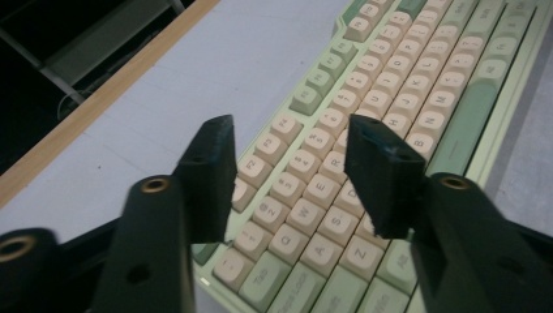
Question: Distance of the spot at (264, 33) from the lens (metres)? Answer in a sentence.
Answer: Looking through the camera, the spot at (264, 33) is about 0.339 m away.

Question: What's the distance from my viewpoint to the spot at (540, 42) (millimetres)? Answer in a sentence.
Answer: Along the camera's viewing axis, the spot at (540, 42) is 196 mm out.

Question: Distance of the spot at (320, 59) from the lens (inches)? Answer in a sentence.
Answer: The distance from the camera to the spot at (320, 59) is 8.9 in.

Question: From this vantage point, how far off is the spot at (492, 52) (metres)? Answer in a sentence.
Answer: Along the camera's viewing axis, the spot at (492, 52) is 0.191 m out.

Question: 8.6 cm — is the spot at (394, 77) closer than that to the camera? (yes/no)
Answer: No

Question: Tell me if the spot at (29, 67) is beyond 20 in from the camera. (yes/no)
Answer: Yes

